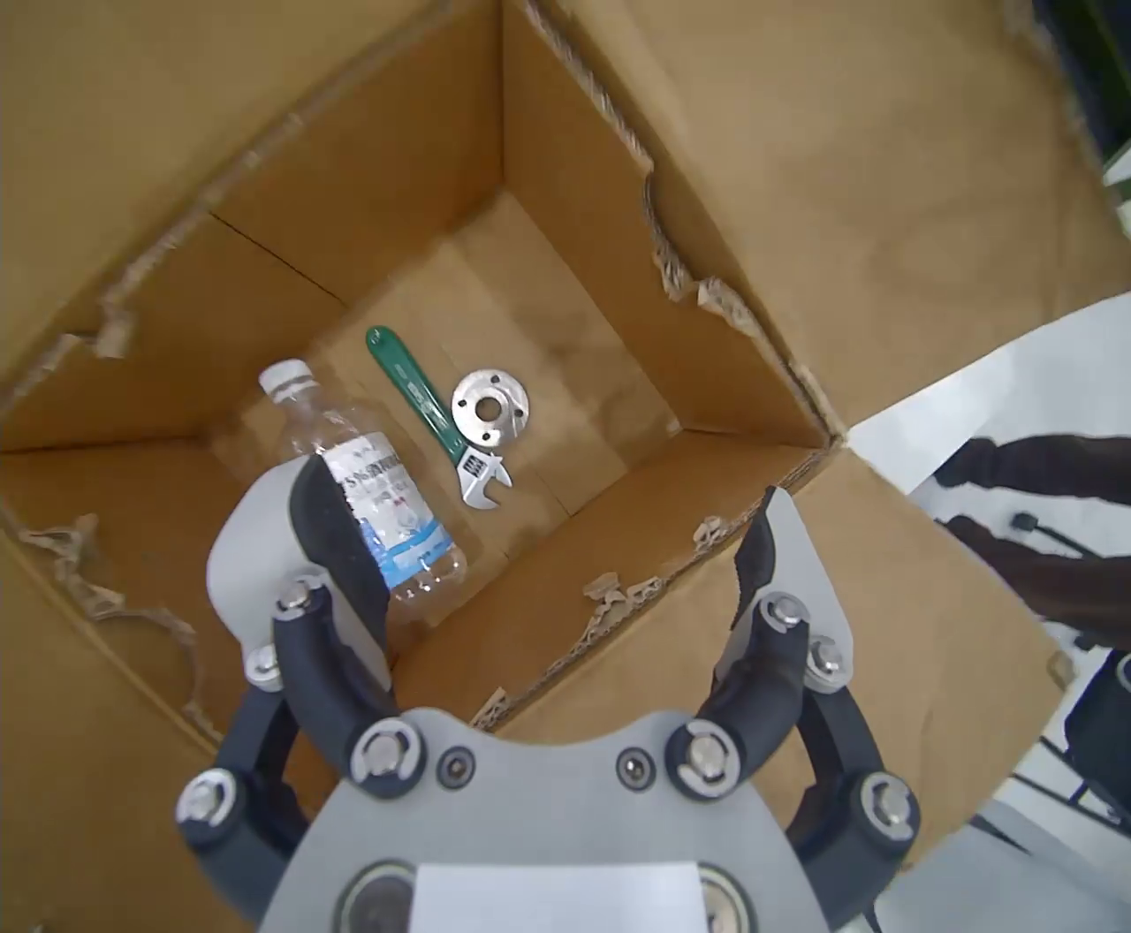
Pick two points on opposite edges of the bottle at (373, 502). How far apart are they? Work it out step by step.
Physical size: about 20.9 cm
Opposite edges: (276, 363), (442, 602)
Apparent size = sqrt((442 - 276)^2 + (602 - 363)^2) = 291 px
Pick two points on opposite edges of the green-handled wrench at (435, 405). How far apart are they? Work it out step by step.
Physical size: about 13.5 cm
Opposite edges: (386, 327), (486, 485)
Apparent size = sqrt((486 - 386)^2 + (485 - 327)^2) = 187 px
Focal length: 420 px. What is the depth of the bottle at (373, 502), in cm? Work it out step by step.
Distance = focal length * physical size / apparent size = 420 * 20.9 / 291 = 30.2 cm
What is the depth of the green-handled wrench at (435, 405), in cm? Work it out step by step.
Distance = focal length * physical size / apparent size = 420 * 13.5 / 187 = 30.3 cm
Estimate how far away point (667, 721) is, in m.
0.06
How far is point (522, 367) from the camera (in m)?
0.32
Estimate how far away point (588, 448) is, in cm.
33.2
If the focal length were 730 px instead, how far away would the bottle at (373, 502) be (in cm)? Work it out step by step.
Distance = focal length * physical size / apparent size = 730 * 20.9 / 291 = 52.4 cm
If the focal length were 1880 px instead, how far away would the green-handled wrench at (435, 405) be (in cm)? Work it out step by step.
Distance = focal length * physical size / apparent size = 1880 * 13.5 / 187 = 135.7 cm
